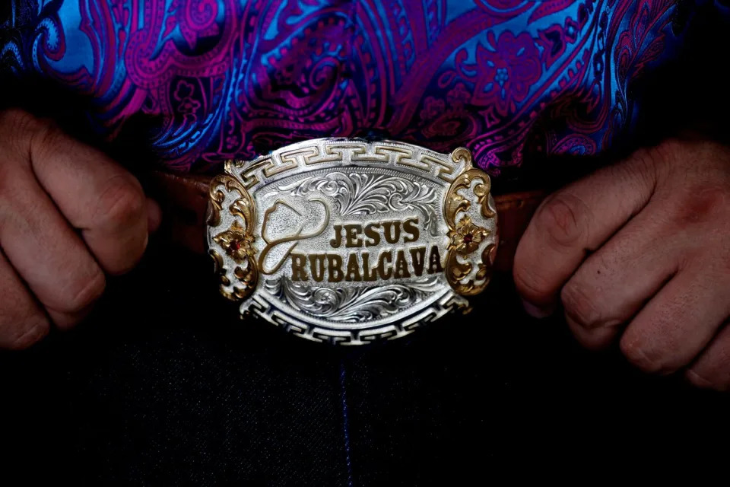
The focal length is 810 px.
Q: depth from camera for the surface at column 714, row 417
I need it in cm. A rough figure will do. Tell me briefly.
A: Maybe 33 centimetres.
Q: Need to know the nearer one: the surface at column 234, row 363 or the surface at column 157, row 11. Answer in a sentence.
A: The surface at column 157, row 11 is closer.
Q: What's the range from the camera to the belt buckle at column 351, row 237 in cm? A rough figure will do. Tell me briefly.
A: Maybe 30 centimetres.
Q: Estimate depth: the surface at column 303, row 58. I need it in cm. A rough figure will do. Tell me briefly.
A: Maybe 29 centimetres.
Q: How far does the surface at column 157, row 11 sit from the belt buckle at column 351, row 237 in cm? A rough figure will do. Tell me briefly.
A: Around 10 centimetres, point to point.
